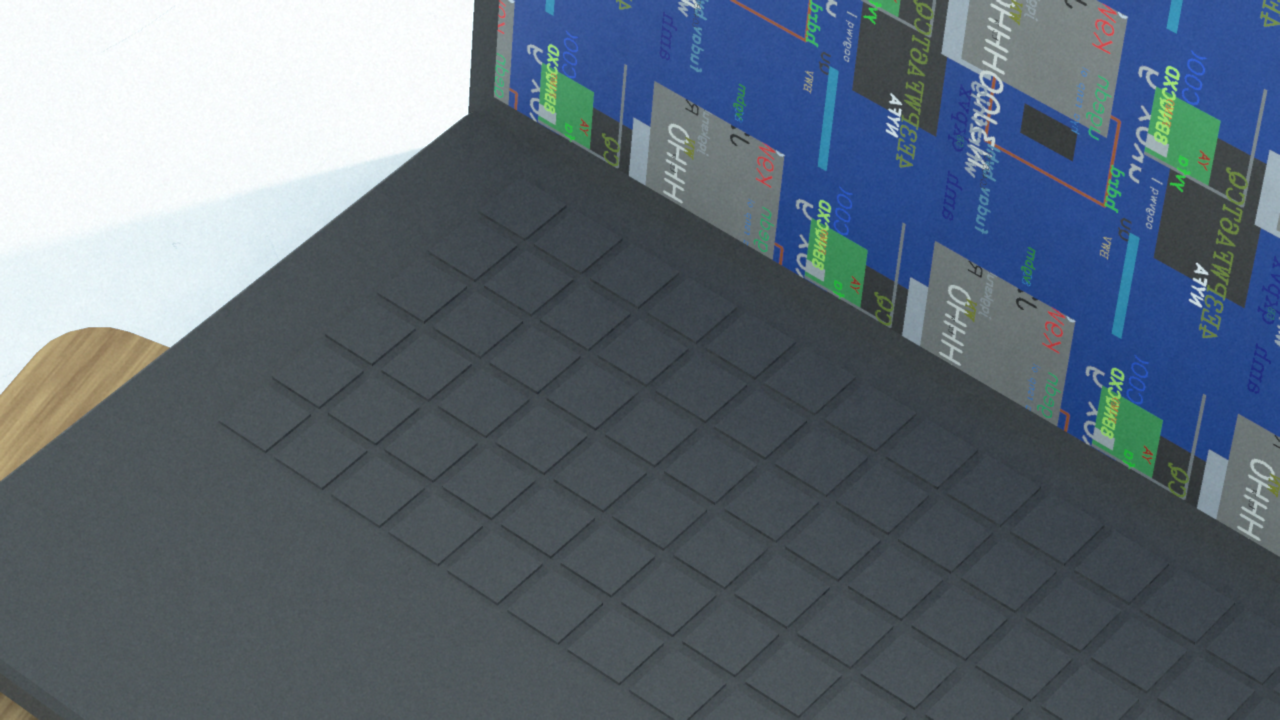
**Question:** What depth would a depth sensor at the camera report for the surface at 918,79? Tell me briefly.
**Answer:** Depth: 1039 mm.

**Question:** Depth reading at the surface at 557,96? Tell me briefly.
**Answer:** About 1131 mm.

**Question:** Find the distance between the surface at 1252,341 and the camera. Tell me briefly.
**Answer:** Around 1007 mm.

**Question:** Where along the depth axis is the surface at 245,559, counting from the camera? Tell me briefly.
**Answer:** The depth is 1051 mm.

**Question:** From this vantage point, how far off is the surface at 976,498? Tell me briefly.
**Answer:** Roughly 1059 mm.

